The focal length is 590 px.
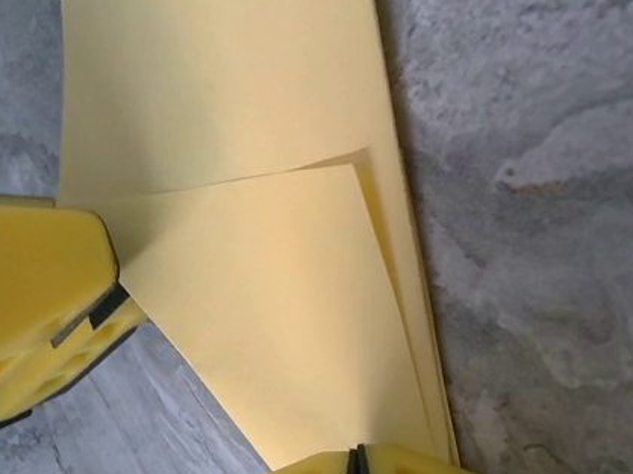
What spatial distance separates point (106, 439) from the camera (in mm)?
342

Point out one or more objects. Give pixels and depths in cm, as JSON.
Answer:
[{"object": "sheet", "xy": [214, 53], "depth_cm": 9.5}]

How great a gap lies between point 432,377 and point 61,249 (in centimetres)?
7.3

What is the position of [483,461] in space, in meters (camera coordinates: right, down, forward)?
(0.022, 0.030, 0.076)

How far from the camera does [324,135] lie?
0.261 feet

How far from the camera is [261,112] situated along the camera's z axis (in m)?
0.089

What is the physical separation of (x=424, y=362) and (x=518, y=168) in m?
0.031

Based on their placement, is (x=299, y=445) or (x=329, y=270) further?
(x=299, y=445)

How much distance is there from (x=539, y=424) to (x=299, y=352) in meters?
0.042

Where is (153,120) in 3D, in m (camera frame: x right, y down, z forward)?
(-0.031, -0.023, 0.117)

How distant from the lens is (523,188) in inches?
2.36

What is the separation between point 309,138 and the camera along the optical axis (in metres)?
0.082

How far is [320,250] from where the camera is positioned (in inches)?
3.38

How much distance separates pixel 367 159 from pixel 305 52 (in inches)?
0.66

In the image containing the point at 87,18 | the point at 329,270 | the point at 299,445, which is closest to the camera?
the point at 329,270

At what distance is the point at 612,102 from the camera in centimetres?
5.0

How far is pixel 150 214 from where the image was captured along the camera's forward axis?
0.407ft

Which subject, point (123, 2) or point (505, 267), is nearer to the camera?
point (505, 267)
